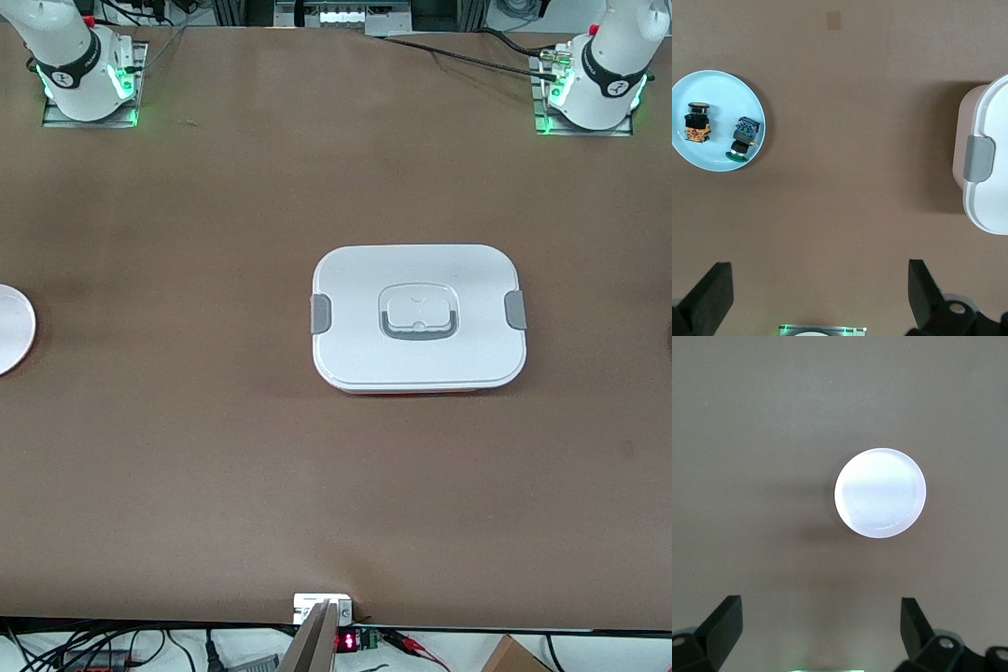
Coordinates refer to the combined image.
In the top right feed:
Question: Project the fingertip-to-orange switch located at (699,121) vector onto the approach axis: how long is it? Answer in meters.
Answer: 0.368 meters

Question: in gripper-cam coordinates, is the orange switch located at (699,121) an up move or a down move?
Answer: Up

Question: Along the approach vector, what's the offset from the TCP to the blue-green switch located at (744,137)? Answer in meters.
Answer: 0.373 meters

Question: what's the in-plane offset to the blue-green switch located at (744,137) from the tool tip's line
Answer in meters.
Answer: Left 0.163 meters, up 0.061 meters

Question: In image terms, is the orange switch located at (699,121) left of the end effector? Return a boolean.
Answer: True

